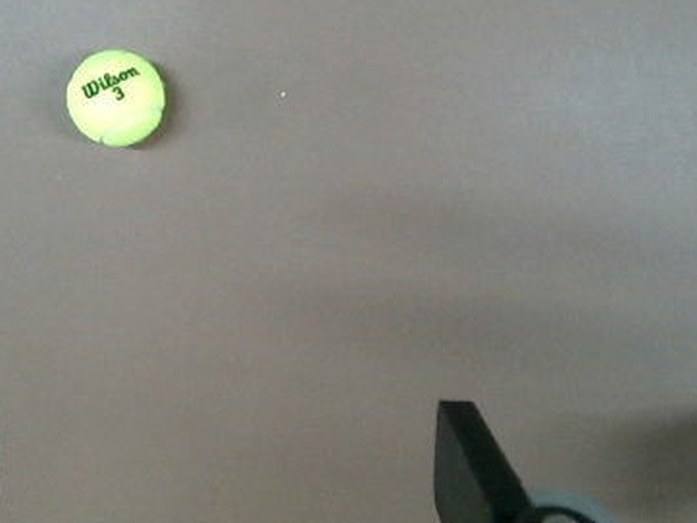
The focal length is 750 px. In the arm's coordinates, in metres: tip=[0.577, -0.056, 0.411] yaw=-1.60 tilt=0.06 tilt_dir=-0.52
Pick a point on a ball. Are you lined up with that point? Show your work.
Ball: at (114, 95)
Going straight down, the gripper lands at: (237, 220)
Gap right in the image: about -0.081 m
Gap up in the image: about 0.096 m
Image right, in the arm's axes = (cos(yaw), sin(yaw)) = (cos(-1.60), sin(-1.60)) = (-0.029, -1.000)
Image up, in the arm's axes = (-sin(yaw), cos(yaw)) = (1.000, -0.029)
Move = gap right * image right + gap up * image up = -0.081 * (-0.029, -1.000) + 0.096 * (1.000, -0.029) = (0.098, 0.078) m
Goal = tip + move = (0.577, -0.056) + (0.098, 0.078) = (0.675, 0.022) m
Length of the move = sqrt(0.098^2 + 0.078^2) = 0.125 m
Lined up (within 0.02 m)? 0.125 >= 0.02, so no
